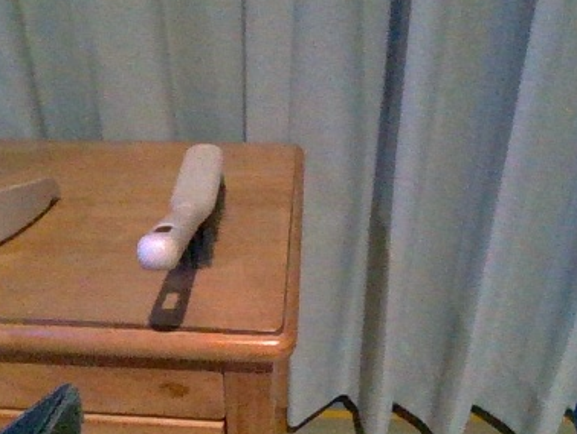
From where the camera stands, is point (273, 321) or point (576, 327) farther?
point (576, 327)

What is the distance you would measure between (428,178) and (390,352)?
0.837ft

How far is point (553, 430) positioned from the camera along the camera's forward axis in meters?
0.944

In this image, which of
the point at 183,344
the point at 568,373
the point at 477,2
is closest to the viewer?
the point at 183,344

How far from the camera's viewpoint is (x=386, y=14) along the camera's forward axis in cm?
72.5

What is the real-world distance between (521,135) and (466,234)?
16.2 centimetres

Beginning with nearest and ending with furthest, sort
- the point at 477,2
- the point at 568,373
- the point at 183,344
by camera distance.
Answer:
the point at 183,344
the point at 477,2
the point at 568,373

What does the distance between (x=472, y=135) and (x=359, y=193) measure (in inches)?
6.30

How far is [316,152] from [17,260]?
41.1cm

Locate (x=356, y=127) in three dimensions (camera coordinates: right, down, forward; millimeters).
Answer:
(85, -111, 784)

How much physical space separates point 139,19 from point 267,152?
0.219m

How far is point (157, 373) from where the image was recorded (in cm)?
45.5

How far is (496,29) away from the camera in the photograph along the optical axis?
0.723 metres

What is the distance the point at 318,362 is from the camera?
0.963 meters

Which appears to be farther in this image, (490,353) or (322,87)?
(490,353)

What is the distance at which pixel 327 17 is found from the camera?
2.344 feet

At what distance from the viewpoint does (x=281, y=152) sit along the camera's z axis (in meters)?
0.717

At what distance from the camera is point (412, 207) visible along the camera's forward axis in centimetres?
78.3

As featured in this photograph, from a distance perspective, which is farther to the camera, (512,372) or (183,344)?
(512,372)

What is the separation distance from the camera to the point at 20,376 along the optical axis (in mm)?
463

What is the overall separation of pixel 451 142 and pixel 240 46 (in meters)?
0.289

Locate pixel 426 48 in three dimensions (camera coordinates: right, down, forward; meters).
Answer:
(0.153, -0.186, 0.698)

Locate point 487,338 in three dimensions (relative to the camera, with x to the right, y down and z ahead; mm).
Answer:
(296, 181, 897)
